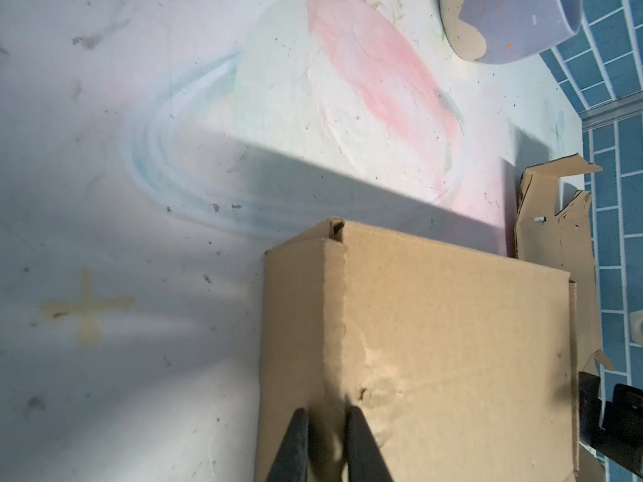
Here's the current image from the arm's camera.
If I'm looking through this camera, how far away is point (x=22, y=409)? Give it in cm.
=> 8.0
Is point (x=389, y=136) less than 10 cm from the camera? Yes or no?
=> No
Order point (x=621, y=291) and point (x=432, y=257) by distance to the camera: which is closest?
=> point (x=432, y=257)
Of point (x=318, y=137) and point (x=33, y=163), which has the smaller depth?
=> point (x=33, y=163)
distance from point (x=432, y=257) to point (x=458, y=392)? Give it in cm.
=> 6.6
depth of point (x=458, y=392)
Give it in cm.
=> 13.0
